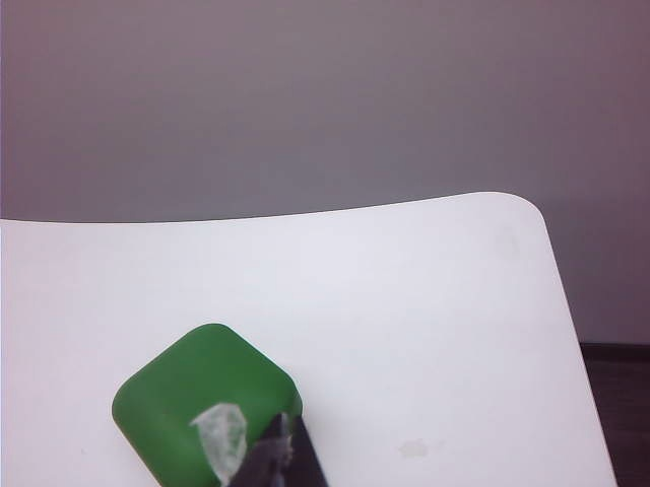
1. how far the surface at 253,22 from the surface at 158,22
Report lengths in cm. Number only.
14.6
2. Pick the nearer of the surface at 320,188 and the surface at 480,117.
surface at 480,117
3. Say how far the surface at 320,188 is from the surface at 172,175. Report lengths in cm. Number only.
29.8
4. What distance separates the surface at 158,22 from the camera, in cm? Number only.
68.3
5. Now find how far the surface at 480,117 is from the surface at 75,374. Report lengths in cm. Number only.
61.1
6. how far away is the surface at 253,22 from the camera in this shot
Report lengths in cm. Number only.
65.6
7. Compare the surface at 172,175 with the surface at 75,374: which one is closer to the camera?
surface at 75,374
